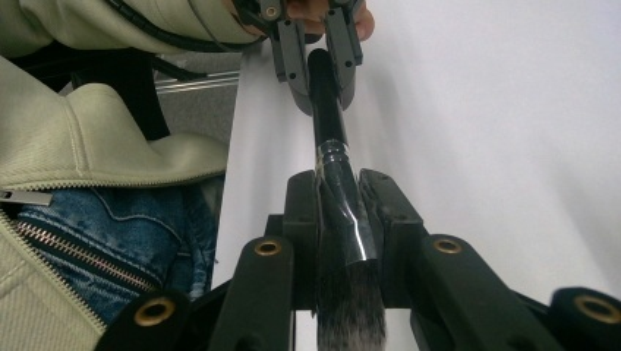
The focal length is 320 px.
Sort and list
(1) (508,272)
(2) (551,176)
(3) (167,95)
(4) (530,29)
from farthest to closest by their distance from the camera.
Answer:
(3) (167,95)
(4) (530,29)
(2) (551,176)
(1) (508,272)

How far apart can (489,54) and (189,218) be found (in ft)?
1.04

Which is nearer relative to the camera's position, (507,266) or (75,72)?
(507,266)

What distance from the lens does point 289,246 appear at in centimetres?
6.9

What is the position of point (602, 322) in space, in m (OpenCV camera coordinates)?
(0.048, 0.024, 0.052)

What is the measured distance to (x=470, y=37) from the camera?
303 millimetres

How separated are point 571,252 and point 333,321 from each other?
18.9cm

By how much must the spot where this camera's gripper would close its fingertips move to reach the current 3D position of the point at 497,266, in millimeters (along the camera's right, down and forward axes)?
(102, 48, 75)

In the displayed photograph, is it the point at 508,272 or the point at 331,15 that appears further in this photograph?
the point at 508,272

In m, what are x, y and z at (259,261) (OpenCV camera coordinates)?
(-0.010, 0.018, 0.065)

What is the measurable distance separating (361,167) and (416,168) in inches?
1.57

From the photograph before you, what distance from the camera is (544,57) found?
27.6 centimetres

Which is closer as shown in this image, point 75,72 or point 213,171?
point 213,171

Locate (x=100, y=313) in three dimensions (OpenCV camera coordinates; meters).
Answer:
(-0.120, 0.079, 0.181)

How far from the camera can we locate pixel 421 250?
0.228 feet

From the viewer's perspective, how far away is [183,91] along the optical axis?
1410mm

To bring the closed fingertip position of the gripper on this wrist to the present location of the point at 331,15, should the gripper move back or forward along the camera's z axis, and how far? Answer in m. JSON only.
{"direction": "forward", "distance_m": 0.042}

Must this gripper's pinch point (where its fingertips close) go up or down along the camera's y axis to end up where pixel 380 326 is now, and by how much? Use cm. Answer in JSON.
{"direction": "down", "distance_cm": 2.7}

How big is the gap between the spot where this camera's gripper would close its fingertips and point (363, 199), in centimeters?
2.6

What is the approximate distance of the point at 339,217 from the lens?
81 mm

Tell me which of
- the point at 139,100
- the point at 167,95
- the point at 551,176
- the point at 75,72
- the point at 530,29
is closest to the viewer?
the point at 551,176

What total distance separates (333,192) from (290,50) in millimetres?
84

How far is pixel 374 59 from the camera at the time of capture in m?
0.30

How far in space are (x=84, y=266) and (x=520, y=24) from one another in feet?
1.33

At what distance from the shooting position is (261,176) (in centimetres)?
24.4

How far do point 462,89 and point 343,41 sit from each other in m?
0.17

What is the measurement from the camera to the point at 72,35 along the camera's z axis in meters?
0.32
